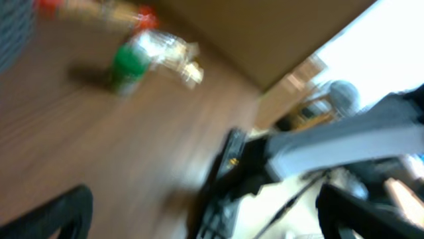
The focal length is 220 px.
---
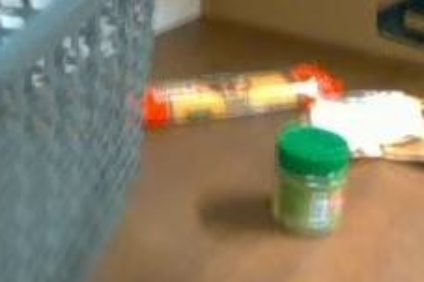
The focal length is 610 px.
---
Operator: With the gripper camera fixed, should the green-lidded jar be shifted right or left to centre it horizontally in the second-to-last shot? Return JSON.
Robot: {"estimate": "right"}
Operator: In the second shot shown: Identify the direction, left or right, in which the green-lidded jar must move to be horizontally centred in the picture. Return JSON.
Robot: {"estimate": "left"}
